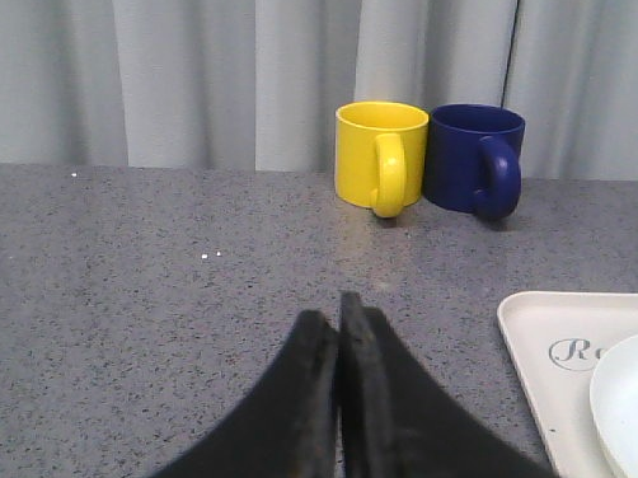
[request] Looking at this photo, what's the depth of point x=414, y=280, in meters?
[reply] approx. 0.481 meters
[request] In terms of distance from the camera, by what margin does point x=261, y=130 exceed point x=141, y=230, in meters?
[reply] approx. 0.100 meters
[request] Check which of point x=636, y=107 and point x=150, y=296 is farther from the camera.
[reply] point x=636, y=107
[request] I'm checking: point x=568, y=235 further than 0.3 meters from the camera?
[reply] yes
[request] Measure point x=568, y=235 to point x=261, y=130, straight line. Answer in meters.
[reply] approx. 0.320 meters
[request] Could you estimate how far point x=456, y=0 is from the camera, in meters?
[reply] approx. 0.586 meters
